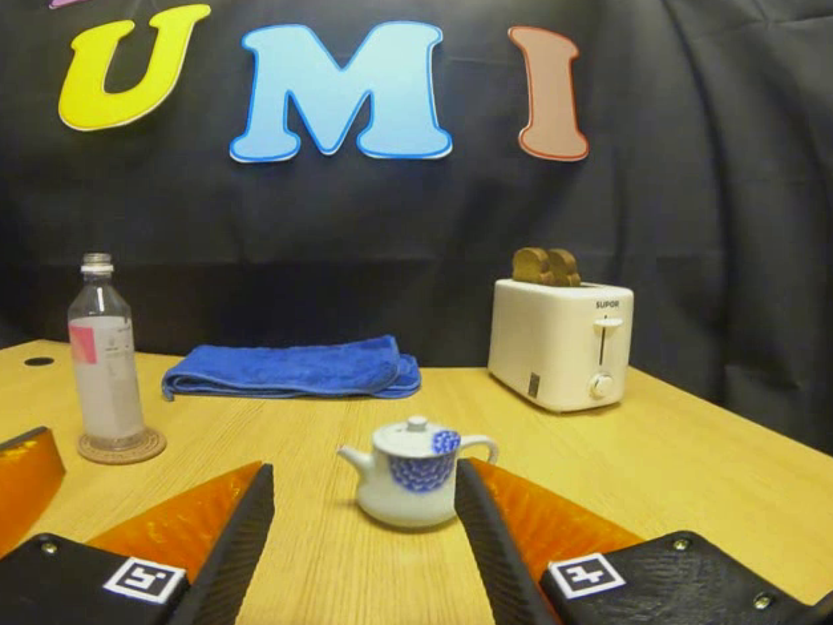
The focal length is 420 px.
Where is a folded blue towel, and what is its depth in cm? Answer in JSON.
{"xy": [294, 369], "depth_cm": 56.0}
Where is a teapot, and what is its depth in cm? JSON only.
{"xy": [412, 475], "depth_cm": 24.4}
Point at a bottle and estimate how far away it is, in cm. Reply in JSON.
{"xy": [105, 369], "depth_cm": 30.4}
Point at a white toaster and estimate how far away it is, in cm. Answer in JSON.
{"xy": [561, 342], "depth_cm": 44.3}
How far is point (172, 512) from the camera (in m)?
0.10
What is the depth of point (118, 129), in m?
0.62
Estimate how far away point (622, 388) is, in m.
0.44
